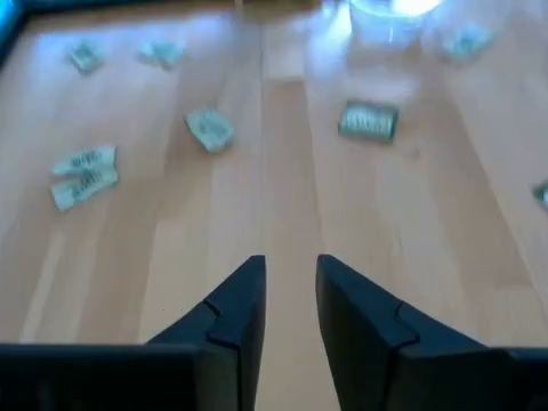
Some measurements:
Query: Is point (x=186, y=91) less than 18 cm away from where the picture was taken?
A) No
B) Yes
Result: A
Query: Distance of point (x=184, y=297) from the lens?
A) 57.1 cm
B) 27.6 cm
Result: B
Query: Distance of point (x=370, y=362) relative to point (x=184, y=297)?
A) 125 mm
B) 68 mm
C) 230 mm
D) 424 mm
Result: C
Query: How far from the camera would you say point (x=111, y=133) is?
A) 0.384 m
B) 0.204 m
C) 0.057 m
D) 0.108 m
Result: A
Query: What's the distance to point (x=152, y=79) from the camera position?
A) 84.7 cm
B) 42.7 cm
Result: B
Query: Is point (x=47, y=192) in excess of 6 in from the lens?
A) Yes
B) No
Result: A
